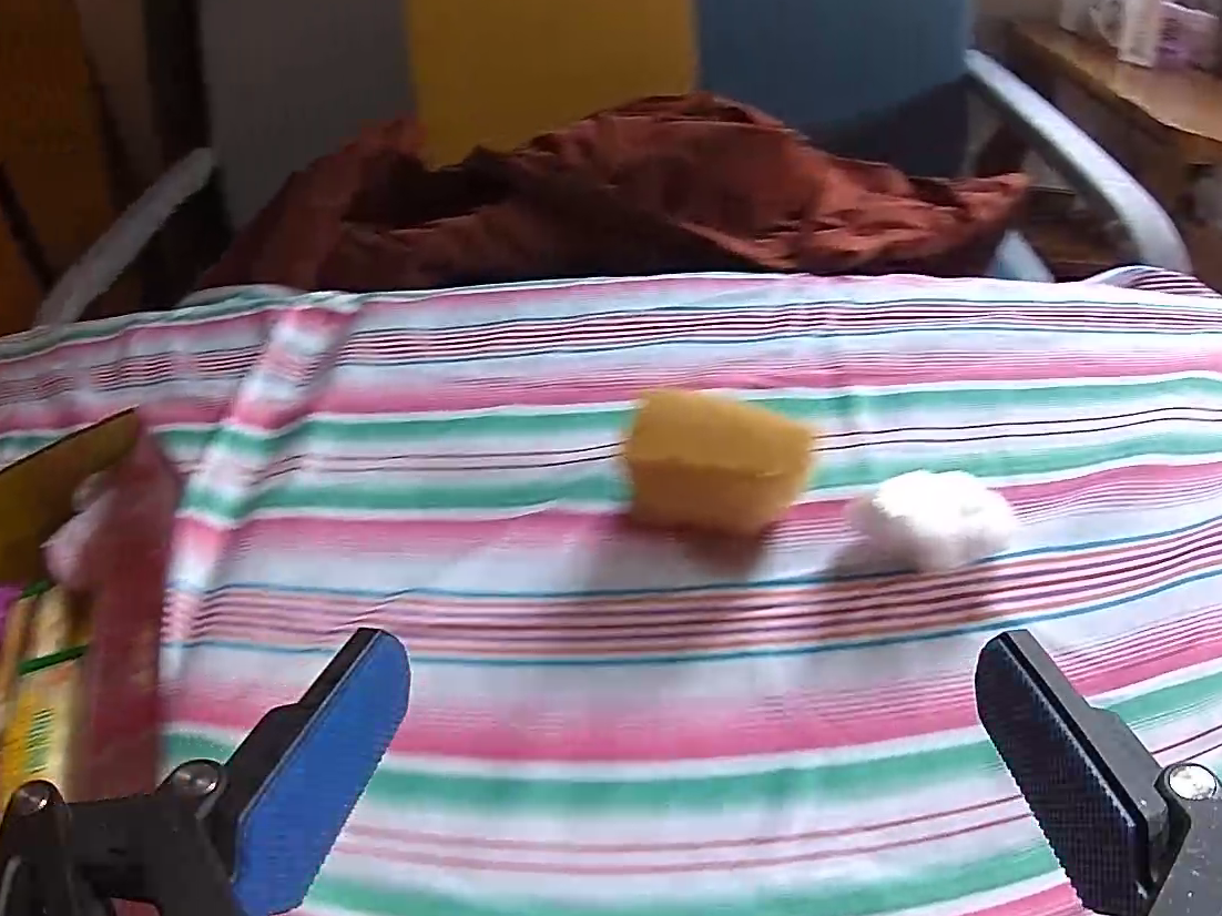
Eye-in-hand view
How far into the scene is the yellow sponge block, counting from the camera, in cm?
Roughly 25.1 cm.

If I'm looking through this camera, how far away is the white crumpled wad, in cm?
Roughly 24.7 cm.

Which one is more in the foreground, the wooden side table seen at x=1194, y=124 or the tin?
The tin.

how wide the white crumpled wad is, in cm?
Roughly 3.9 cm.

